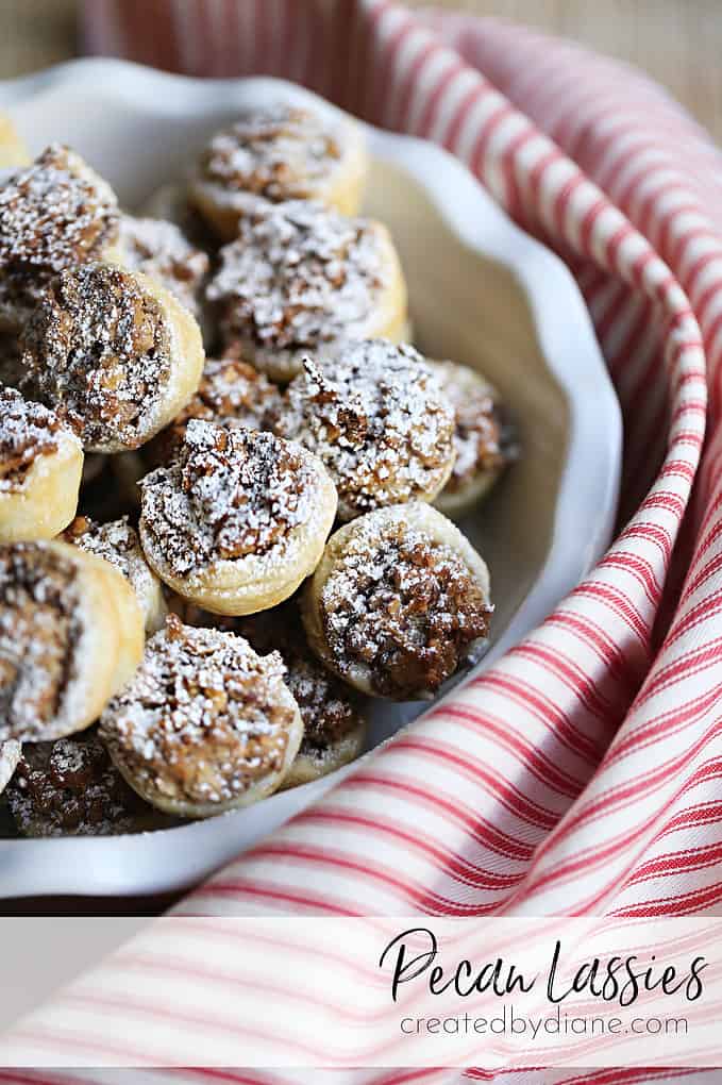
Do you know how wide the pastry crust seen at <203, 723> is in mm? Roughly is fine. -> ~44 millimetres
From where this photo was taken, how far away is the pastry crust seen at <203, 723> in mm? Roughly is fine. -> ~363 millimetres
